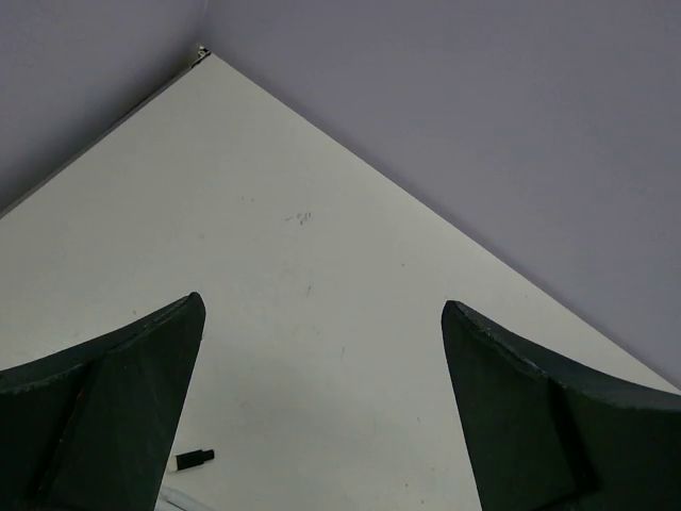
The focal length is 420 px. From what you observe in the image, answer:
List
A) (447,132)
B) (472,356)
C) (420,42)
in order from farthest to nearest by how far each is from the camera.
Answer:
(447,132) > (420,42) > (472,356)

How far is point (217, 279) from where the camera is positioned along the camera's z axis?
18.52 inches

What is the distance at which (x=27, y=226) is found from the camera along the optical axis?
40.2cm

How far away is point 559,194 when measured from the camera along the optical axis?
614mm

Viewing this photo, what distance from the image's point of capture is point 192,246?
18.66 inches

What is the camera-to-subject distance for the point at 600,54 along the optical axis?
0.473 metres

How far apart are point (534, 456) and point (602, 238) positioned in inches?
26.73

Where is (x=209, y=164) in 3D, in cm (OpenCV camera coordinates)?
(-16.8, -12.1, 53.7)

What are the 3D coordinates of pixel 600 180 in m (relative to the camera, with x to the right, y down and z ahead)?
(0.367, -0.109, 0.578)

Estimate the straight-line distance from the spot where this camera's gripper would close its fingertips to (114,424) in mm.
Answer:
75

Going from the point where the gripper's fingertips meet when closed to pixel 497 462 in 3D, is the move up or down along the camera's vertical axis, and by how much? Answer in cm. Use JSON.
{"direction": "down", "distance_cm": 3.1}

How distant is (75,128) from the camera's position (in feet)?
1.513

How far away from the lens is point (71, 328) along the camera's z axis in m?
0.381

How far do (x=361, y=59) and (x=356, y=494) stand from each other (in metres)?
0.543

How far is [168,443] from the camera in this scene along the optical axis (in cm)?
12.2

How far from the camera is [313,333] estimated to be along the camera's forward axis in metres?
0.496

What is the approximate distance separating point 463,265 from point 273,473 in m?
0.432

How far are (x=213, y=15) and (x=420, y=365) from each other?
57.7 centimetres

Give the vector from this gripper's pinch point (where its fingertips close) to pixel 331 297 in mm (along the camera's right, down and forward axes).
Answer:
(-4, 32, 382)

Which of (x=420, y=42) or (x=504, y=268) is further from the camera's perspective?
(x=504, y=268)

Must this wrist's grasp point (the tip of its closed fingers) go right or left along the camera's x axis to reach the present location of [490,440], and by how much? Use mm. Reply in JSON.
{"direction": "right", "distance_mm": 44}

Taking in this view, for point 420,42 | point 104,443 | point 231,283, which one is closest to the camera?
point 104,443

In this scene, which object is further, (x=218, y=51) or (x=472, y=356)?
(x=218, y=51)

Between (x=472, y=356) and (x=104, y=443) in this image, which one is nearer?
(x=104, y=443)

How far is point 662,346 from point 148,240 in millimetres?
882

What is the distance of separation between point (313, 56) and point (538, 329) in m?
0.563

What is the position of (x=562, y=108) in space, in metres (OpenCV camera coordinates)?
(0.286, -0.192, 0.529)
